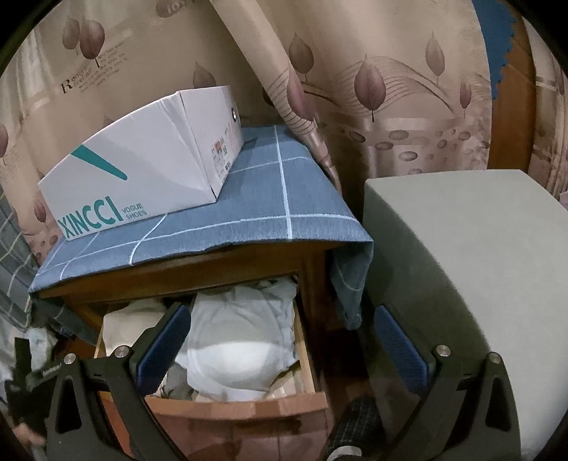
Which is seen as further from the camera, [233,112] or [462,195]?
[233,112]

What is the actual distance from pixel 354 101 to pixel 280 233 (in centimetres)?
32.5

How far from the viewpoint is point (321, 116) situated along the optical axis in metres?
0.403

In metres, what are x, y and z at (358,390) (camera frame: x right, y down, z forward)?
(0.184, 0.368, 0.415)

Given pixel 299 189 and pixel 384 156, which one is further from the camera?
pixel 384 156

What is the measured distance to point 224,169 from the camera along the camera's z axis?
232 mm

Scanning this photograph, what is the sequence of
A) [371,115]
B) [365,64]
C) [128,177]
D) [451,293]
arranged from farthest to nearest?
1. [371,115]
2. [365,64]
3. [128,177]
4. [451,293]

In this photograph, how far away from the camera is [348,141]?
0.402 meters

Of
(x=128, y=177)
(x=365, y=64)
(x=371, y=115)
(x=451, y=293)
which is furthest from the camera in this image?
(x=371, y=115)

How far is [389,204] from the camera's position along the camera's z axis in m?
0.211

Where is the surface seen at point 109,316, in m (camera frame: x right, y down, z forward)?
(-0.318, 0.141, 0.290)

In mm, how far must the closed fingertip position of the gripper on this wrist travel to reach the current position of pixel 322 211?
70

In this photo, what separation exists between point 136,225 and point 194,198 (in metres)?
0.080

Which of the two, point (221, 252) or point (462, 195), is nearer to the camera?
point (221, 252)

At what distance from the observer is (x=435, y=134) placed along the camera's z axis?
12.73 inches

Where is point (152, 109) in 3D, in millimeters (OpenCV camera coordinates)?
(-104, -104, 129)

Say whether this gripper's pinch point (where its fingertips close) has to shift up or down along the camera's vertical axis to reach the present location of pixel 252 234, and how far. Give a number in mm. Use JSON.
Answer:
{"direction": "up", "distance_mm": 40}

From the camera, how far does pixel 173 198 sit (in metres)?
0.188

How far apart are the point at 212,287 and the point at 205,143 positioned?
155 millimetres

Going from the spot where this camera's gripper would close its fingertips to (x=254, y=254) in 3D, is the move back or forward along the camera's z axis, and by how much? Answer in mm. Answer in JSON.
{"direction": "forward", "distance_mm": 39}

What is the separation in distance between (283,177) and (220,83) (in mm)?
339

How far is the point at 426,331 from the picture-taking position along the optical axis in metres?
0.164

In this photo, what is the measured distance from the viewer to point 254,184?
0.213m

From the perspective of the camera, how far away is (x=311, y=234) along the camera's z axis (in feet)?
0.469

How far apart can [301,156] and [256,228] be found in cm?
14.7

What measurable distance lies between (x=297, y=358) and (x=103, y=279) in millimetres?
235

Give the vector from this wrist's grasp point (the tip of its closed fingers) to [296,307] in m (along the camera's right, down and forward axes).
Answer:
(0.017, 0.052, 0.149)
